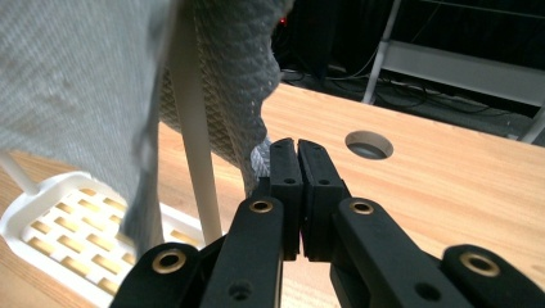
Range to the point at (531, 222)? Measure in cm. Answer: 22.1 cm
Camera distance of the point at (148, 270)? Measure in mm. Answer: 54 mm
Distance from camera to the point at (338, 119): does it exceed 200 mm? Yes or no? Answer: yes
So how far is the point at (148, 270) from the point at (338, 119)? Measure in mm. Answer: 298 mm
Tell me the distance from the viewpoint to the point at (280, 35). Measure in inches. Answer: 71.3 in
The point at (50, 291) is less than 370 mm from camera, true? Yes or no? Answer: yes
